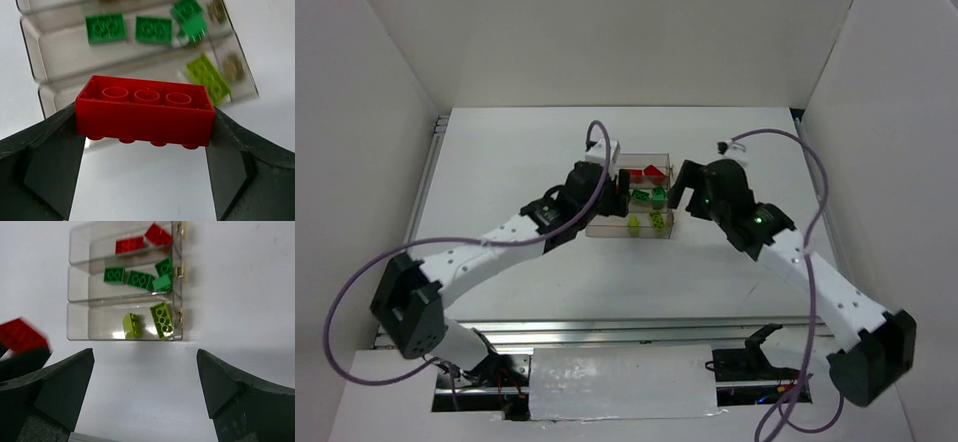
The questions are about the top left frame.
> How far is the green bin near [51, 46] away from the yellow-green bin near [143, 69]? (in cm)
The distance is about 12.1 centimeters.
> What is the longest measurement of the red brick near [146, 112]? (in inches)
around 2.5 inches
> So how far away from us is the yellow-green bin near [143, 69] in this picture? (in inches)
Approximately 13.8 inches.
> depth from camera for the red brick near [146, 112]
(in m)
It's about 0.118 meters away.
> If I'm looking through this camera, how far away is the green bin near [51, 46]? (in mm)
Estimated at 337 millimeters.
